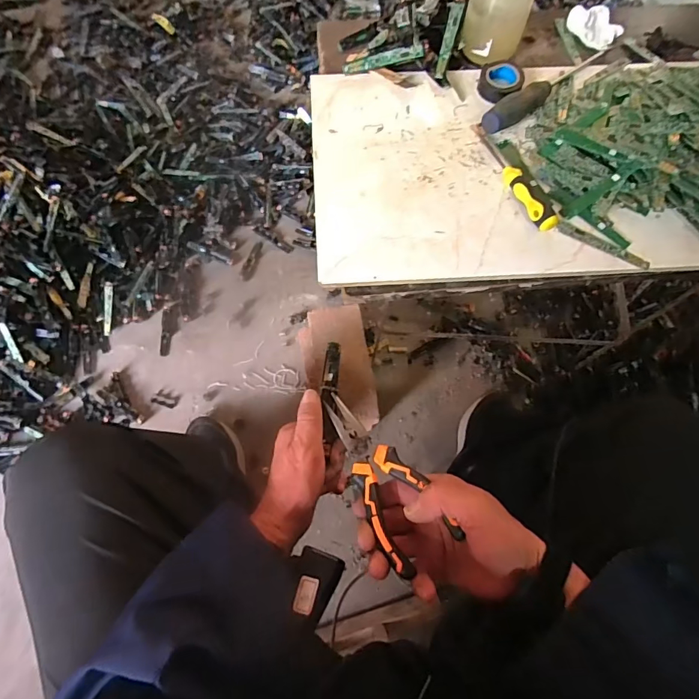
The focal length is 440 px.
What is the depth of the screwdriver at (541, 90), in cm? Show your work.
Edge pixels: (486, 134), (607, 48)
True size parallel to the image plane ≈ 17.2 cm
Size in pixels = √((607 − 486)² + (134 − 48)²) = 148 px
Distance from the camera = focal length × true size ÷ size in pixels = 440 × 17.2 ÷ 148 = 51.1 cm
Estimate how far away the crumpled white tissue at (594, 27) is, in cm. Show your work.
Edge pixels: (576, 5), (611, 44)
True size parallel to the image plane ≈ 6.8 cm
Size in pixels = √((611 − 576)² + (44 − 5)²) = 52 px
Distance from the camera = focal length × true size ÷ size in pixels = 440 × 6.8 ÷ 52 = 57.5 cm
